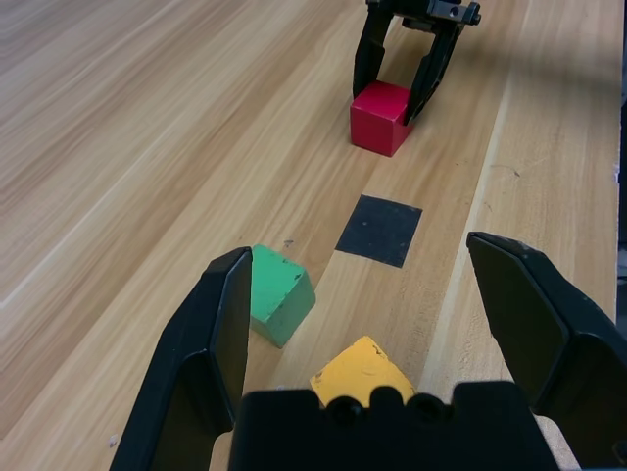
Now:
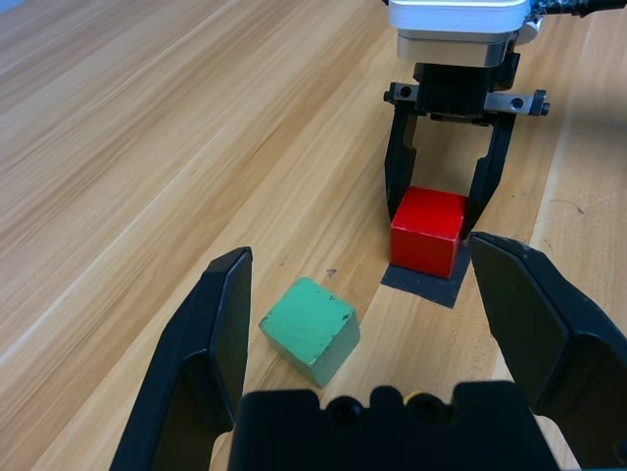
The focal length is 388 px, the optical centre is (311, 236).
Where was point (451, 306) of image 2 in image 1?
[400, 266]
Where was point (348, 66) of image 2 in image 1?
[304, 49]
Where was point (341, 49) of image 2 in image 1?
[297, 33]
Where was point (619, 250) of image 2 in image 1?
[550, 207]
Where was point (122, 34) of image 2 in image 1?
[77, 24]
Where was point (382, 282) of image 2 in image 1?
[336, 248]
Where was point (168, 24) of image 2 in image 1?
[124, 12]
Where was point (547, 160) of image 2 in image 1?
[488, 130]
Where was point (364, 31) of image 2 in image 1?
[319, 16]
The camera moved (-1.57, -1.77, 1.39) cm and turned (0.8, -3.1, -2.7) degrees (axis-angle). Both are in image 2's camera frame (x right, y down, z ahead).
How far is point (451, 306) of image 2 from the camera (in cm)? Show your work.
In image 1: (400, 266)
Lens distortion: small
Without the rotation = (400, 266) rotated by (-0.8, 3.1, 2.7) degrees = (421, 277)
Shift in x = 421 − 451 = -30 px
Pixels from centre = 421 − 311 = 110 px
Depth = (focal length × move right − pixels from centre × move ahead) ÷ shift = (388 × (-1.57) − 110 × 1.39) ÷ (-30) = (-609.16 − 152.9) ÷ (-30) = -762.06 ÷ (-30) = 25.4 cm
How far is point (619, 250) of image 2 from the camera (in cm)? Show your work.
In image 1: (550, 207)
Lens distortion: small
Without the rotation = (550, 207) rotated by (-0.8, 3.1, 2.7) degrees = (581, 224)
Shift in x = 581 − 619 = -38 px
Pixels from centre = 581 − 311 = 270 px
Depth = (focal length × move right − pixels from centre × move ahead) ÷ shift = (388 × (-1.57) − 270 × 1.39) ÷ (-38) = (-609.16 − 375.3) ÷ (-38) = -984.46 ÷ (-38) = 25.9 cm
